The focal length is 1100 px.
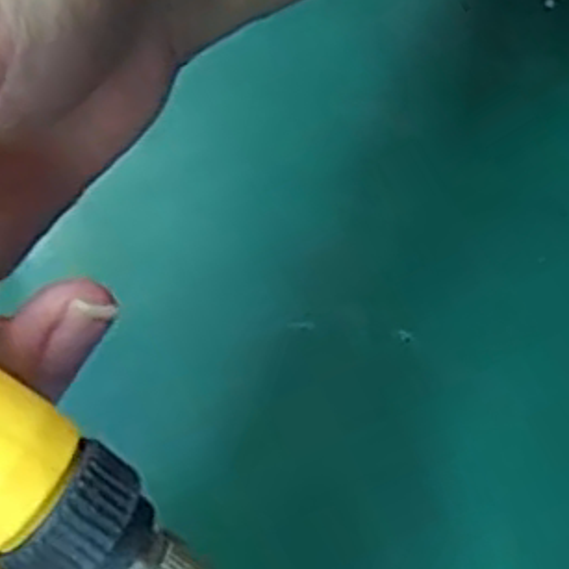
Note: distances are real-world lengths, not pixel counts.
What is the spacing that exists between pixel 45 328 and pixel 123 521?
37 mm

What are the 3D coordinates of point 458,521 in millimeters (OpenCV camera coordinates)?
(42, 56, 263)

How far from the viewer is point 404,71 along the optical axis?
348 millimetres

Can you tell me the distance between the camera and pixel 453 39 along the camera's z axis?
1.164ft

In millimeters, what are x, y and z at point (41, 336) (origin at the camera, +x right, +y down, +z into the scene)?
(-36, 8, 164)

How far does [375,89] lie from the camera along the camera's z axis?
0.34 metres

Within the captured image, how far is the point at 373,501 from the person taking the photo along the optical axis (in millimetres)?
268

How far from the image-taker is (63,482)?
0.447 ft

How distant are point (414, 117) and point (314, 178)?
1.65 inches

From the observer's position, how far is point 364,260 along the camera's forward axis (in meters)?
0.31

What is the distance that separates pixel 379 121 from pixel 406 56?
0.03 m

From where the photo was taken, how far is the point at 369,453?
27.5 centimetres

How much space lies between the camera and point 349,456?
0.902ft

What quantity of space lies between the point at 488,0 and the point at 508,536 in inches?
7.41

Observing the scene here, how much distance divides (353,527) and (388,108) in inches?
5.43

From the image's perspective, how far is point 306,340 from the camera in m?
0.29

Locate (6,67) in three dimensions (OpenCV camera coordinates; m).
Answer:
(-0.040, -0.031, 0.156)
